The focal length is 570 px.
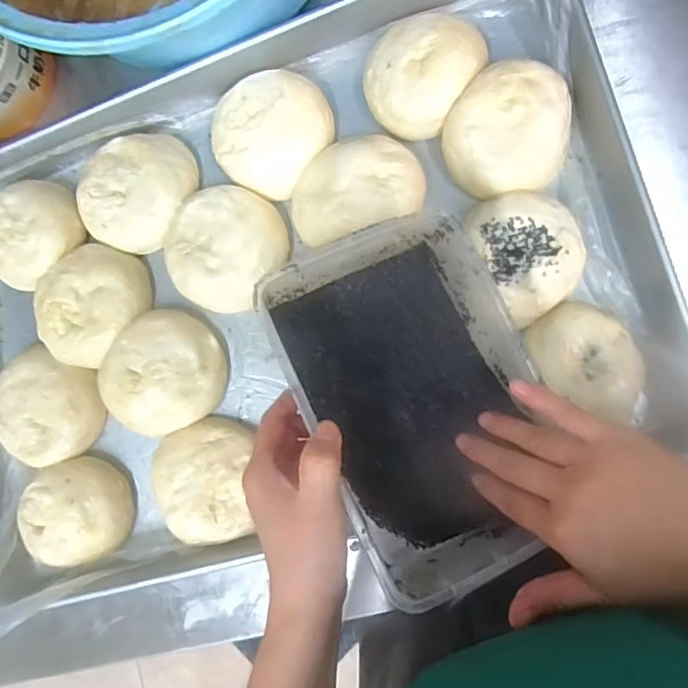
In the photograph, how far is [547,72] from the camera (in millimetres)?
418

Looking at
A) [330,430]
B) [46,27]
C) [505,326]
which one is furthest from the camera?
[46,27]

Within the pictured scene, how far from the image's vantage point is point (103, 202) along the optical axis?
1.627ft

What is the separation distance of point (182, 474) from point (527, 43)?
0.449 m

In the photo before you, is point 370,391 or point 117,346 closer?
point 370,391

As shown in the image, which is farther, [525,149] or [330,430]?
[525,149]

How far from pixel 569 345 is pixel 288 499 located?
0.227 m

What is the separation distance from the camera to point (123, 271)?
0.499 meters

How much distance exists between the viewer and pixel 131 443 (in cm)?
52.2

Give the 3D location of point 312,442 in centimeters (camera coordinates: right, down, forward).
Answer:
(-1.7, 5.3, 30.5)

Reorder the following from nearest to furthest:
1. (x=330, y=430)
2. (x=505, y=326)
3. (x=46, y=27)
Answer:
1. (x=330, y=430)
2. (x=505, y=326)
3. (x=46, y=27)

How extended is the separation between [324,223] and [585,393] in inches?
9.12

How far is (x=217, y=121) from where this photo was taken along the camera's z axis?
48.4 centimetres

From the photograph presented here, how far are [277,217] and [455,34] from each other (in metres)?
0.198

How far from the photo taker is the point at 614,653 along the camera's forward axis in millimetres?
255

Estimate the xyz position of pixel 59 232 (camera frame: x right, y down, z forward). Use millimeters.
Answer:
(-255, -100, 509)

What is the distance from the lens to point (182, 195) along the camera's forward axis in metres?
0.495

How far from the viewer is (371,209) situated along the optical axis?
44.2 cm

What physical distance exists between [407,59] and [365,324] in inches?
8.57

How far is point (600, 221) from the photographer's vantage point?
44.2cm

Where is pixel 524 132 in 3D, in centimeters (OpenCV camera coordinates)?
(13.3, -15.6, 42.0)

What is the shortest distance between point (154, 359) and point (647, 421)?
39.5cm
